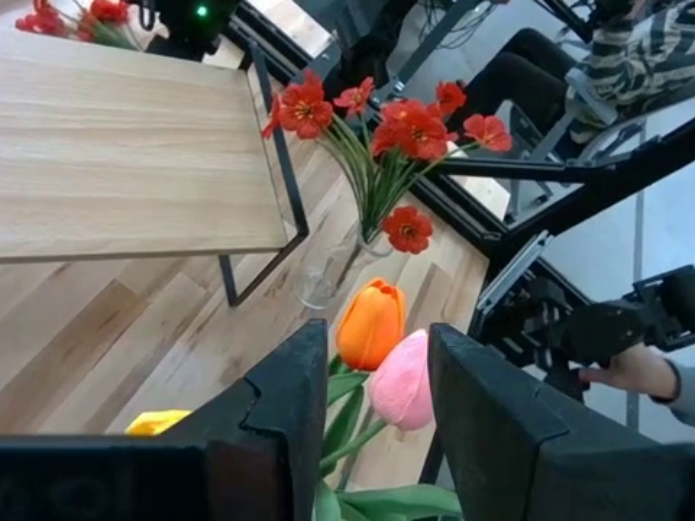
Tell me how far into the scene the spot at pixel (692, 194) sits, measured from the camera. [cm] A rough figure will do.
367 cm
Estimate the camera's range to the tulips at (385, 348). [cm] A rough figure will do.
23 cm
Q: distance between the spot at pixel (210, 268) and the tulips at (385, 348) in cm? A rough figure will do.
34 cm
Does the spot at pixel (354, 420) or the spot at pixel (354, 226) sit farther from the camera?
the spot at pixel (354, 226)
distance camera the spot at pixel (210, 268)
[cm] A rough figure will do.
52 cm
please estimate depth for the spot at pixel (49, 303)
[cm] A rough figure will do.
43 cm
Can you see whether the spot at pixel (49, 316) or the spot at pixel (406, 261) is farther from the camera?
the spot at pixel (406, 261)
